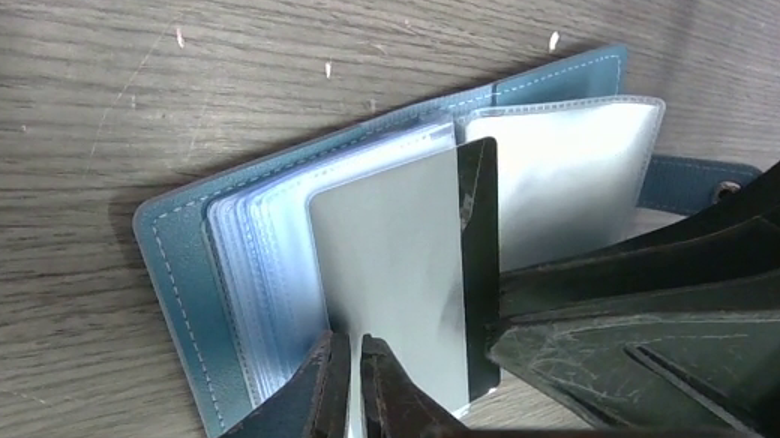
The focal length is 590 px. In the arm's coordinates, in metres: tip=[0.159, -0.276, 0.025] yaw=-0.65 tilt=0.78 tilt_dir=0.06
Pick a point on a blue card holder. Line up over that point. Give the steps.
Blue card holder: at (177, 251)
Going straight down, the gripper lands at: (320, 331)
Offset right in the picture ≈ -0.038 m
Offset up in the picture ≈ 0.032 m
Picture right, in the arm's axes = (cos(yaw), sin(yaw)) = (cos(-0.65), sin(-0.65)) = (0.796, -0.605)
Picture up, in the arm's axes = (-sin(yaw), cos(yaw)) = (0.605, 0.796)
Move = offset right * picture right + offset up * picture up = -0.038 * (0.796, -0.605) + 0.032 * (0.605, 0.796) = (-0.011, 0.048) m
Goal = tip + move = (0.159, -0.276) + (-0.011, 0.048) = (0.148, -0.228) m
Length of the move = sqrt((-0.011)^2 + 0.048^2) = 0.049 m
Lined up before moving (within 0.02 m)? 0.049 >= 0.02, so no
